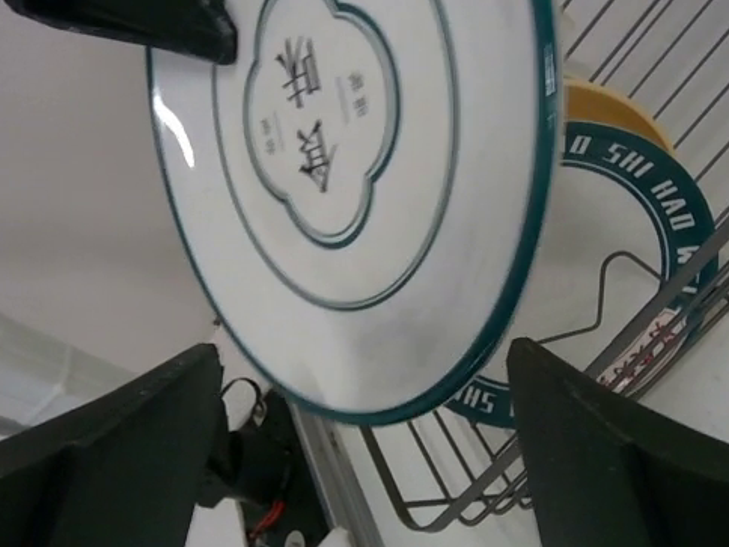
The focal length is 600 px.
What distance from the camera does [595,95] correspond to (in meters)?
0.28

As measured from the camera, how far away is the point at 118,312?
2.668 ft

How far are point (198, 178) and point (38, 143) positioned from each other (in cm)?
54.5

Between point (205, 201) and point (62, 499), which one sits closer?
point (62, 499)

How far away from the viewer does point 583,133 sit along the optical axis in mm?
286

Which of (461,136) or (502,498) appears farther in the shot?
(502,498)

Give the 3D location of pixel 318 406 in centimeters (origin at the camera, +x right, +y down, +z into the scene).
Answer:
(-1.4, 4.1, 18.5)

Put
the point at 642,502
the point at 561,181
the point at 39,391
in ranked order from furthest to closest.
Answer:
the point at 39,391 → the point at 561,181 → the point at 642,502

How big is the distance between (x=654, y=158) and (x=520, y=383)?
20.5 centimetres

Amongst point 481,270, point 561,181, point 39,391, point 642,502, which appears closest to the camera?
point 642,502

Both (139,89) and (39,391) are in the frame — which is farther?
(139,89)

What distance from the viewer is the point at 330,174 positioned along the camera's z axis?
0.564 ft

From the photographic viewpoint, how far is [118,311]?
0.81 meters

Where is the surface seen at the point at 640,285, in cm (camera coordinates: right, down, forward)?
(15.6, 0.7, 33.0)

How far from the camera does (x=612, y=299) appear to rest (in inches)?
13.33

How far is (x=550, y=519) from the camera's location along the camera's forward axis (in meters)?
0.11

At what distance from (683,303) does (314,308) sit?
0.24 metres

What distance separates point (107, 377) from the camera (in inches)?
18.39

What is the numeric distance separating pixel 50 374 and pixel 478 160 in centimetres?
40.6

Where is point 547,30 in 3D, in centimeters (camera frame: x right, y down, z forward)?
(3.3, -4.3, 10.4)

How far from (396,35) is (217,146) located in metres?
0.09

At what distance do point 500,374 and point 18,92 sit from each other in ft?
1.90

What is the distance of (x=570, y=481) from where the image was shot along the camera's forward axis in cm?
9.8
